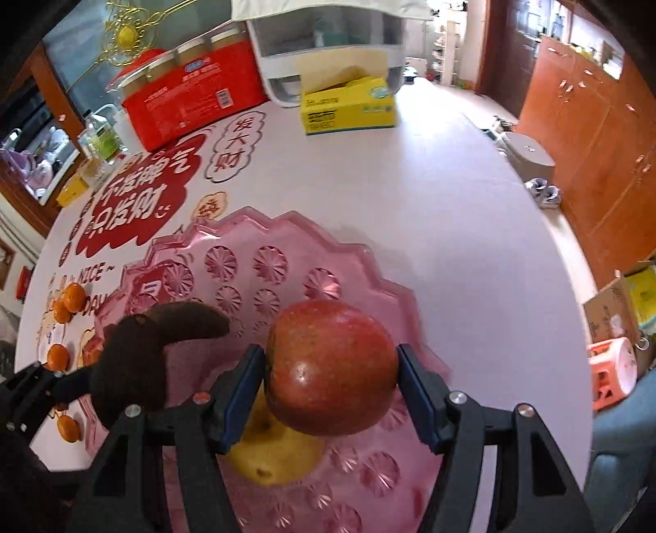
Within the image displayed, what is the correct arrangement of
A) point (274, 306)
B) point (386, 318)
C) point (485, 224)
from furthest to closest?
point (485, 224) > point (274, 306) > point (386, 318)

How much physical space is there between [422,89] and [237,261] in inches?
20.19

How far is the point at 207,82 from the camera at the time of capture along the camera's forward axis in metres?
0.318

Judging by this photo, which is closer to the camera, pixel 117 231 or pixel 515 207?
pixel 515 207

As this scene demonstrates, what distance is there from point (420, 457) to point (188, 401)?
0.358 feet

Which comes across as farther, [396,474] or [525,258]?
[525,258]

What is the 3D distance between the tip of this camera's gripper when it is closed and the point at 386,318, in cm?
3.5

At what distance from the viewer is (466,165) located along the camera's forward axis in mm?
266

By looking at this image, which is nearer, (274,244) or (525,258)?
(274,244)

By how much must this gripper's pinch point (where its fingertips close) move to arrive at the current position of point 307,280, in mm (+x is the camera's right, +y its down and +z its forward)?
(-16, -38, 41)

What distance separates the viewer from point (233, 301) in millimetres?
190

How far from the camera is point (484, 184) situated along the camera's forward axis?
25.0 centimetres

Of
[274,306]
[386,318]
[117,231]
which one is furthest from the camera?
[117,231]

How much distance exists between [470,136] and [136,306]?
18.77 inches

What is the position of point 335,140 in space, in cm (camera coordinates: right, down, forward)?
(0.9, -19.8, 30.9)

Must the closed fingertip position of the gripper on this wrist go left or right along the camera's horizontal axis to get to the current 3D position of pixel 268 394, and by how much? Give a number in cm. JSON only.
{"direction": "left", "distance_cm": 2.7}

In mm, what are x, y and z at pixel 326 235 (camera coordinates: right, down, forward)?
(-1, -29, 154)

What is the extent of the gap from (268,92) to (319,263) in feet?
1.276

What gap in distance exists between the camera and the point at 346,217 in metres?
0.245

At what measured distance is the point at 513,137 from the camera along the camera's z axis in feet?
2.611

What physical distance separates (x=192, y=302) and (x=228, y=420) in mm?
132

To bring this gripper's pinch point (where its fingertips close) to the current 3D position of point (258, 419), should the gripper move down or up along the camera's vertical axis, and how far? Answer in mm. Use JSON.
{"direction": "down", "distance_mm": 40}

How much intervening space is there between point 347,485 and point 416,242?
207mm

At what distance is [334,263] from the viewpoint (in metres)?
0.154

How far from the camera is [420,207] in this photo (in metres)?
0.241

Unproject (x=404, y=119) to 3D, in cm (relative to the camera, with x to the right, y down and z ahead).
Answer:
(12.1, -26.0, 32.5)

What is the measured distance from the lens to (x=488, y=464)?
0.425ft
